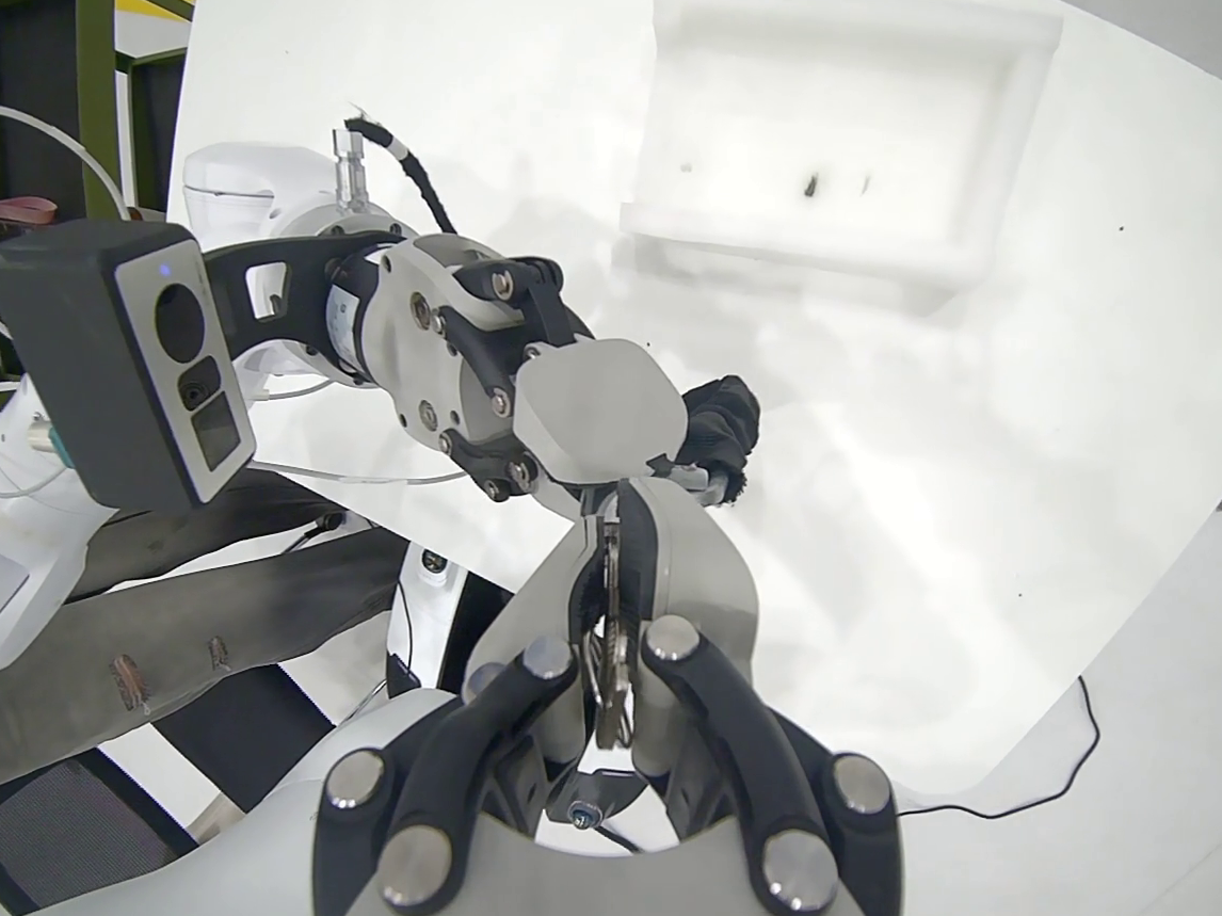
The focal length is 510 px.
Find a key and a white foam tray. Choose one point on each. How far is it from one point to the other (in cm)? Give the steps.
Key: at (609, 600), depth ≈ 11.6 cm
White foam tray: at (838, 155), depth ≈ 34.2 cm
Difference across the image ≈ 31.9 cm
Depth difference = 34.2 - 11.6 = 22.6 cm
Distance = sqrt(difference across the image^2 + depth difference^2) = sqrt(31.9^2 + 22.6^2) = 39.1 cm
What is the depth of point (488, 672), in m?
0.089
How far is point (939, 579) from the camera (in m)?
0.421
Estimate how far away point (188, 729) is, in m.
1.076
